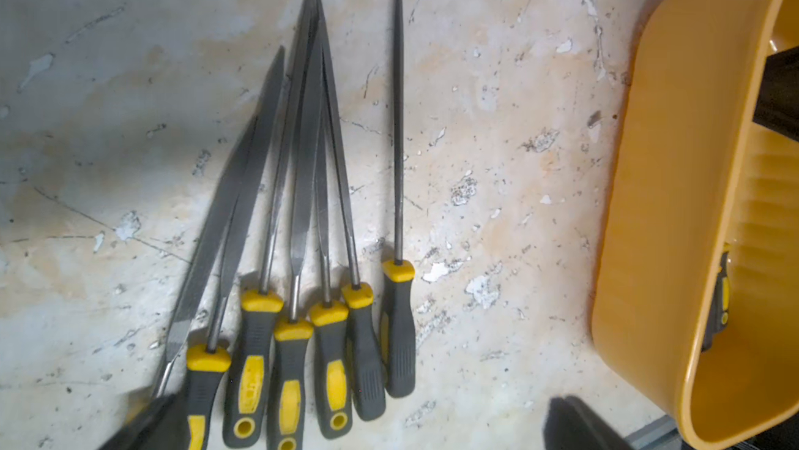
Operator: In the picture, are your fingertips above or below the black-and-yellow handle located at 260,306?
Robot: below
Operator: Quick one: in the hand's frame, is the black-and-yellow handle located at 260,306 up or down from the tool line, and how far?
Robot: 0.028 m down
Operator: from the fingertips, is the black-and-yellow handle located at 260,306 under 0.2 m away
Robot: yep
